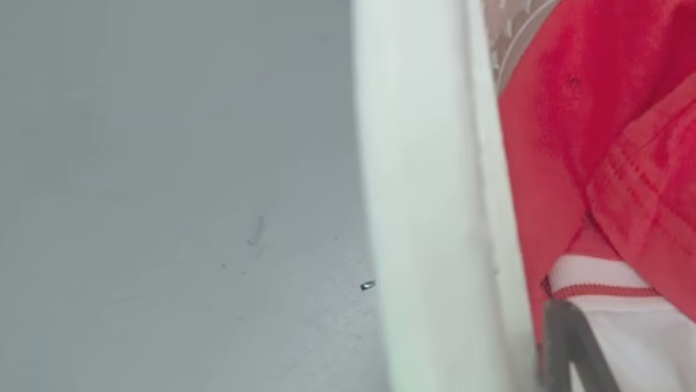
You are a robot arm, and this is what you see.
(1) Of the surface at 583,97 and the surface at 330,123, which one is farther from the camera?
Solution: The surface at 330,123 is the more distant one.
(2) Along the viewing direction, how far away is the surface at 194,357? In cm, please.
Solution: It's roughly 22 centimetres from the lens.
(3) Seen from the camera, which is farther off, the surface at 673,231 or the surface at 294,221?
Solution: The surface at 294,221 is more distant.
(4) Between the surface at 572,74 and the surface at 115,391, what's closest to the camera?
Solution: Closer: the surface at 572,74
